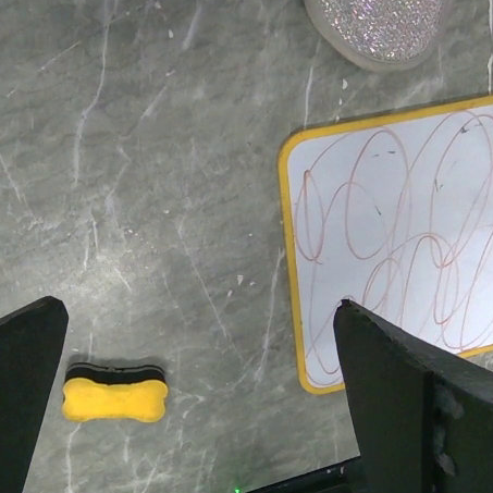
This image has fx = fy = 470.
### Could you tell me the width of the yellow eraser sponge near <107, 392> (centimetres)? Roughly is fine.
4 cm.

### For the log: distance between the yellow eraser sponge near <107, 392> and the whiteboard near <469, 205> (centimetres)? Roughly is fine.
29 cm.

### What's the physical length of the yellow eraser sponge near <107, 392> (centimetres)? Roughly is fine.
7 cm.

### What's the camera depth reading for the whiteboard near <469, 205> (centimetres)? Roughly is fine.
34 cm.

